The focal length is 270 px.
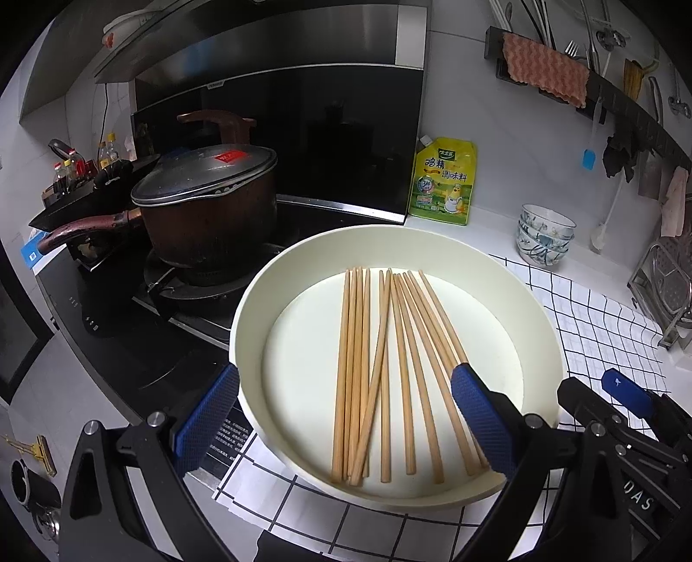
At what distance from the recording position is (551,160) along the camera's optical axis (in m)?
0.372

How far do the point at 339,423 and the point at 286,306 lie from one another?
0.142m

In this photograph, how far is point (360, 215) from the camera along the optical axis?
0.521m

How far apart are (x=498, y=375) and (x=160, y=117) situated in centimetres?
94.5

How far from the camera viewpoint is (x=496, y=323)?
27.5cm

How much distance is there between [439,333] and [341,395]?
0.398 feet

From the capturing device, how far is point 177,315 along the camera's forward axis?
291mm

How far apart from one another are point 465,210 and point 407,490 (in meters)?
0.504

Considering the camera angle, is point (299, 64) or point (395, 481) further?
point (299, 64)

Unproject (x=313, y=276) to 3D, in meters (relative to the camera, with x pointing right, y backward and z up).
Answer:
(-0.037, -0.305, 0.016)

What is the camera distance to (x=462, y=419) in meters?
0.192

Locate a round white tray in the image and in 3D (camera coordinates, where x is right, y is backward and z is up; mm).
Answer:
(247,320), at (-82, -209, -26)

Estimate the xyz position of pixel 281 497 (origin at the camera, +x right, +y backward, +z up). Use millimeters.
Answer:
(-50, -155, -162)

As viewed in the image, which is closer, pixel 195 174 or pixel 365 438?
pixel 365 438

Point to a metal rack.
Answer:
(666, 285)

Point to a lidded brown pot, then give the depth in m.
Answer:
[208,208], 0.229 m

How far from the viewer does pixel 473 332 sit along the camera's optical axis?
0.267m

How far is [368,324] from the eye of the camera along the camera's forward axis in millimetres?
265

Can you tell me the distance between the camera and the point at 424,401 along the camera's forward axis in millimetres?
204

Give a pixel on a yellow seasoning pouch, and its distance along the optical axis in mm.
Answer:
[443, 182], 479 mm

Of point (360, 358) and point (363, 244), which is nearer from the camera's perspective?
point (360, 358)
